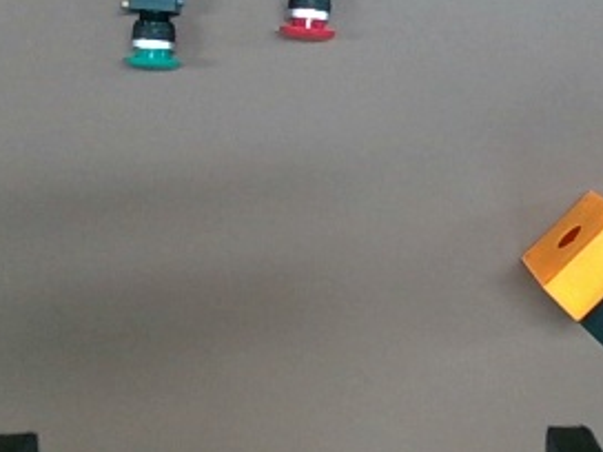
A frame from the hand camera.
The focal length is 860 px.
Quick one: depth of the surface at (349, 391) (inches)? Maybe 26 inches.
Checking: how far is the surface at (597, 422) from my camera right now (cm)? 65 centimetres from the camera.
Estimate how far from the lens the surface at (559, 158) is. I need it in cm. Depth: 60 centimetres.
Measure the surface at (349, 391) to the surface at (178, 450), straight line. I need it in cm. That's roughly 14 centimetres.
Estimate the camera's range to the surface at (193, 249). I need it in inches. About 25 inches from the camera.
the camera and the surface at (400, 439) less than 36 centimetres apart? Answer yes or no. no
